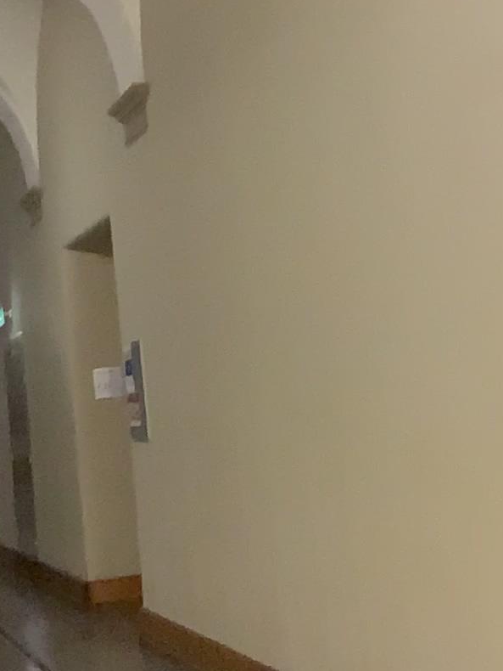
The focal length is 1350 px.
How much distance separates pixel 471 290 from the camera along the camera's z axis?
4.18m

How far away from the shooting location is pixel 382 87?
4.66 metres

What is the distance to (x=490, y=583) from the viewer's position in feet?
13.9

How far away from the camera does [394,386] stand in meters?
4.74

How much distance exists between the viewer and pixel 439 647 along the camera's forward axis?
4.59 metres
